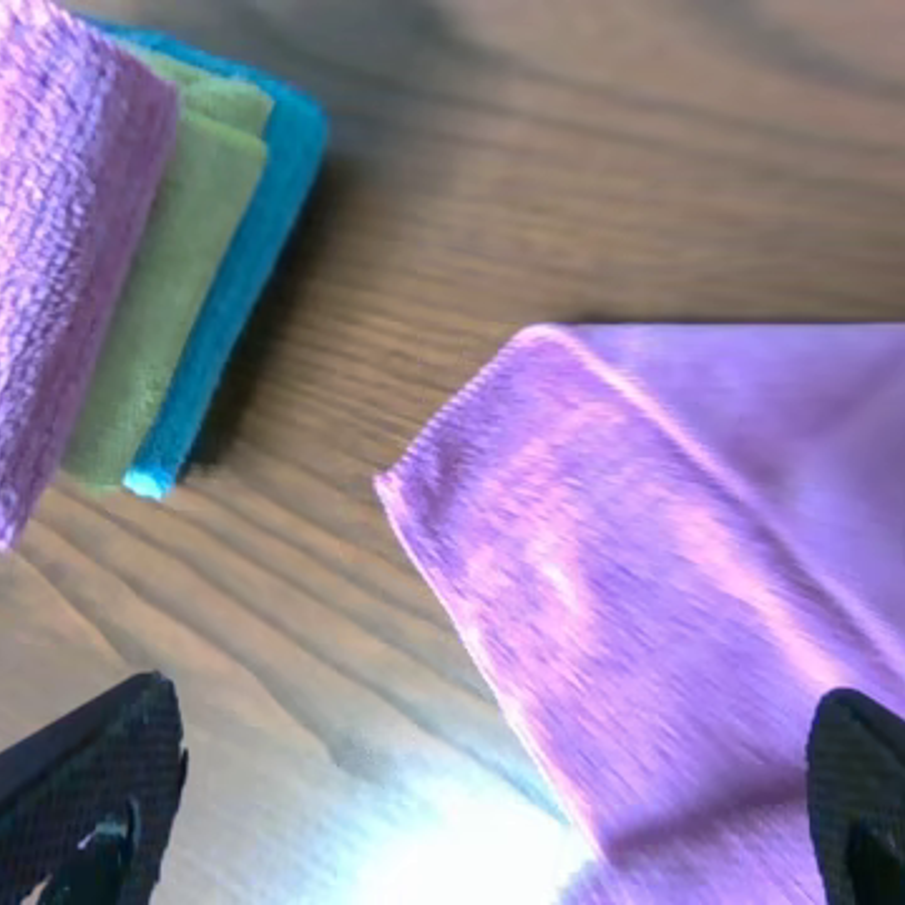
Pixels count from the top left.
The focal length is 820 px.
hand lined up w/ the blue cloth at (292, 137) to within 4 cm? No.
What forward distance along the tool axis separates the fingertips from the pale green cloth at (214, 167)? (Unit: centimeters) 15.5 cm.
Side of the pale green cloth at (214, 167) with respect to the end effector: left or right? Left.
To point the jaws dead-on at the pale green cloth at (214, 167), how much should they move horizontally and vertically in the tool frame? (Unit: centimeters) 7.4 cm to the left, then 5.0 cm up.
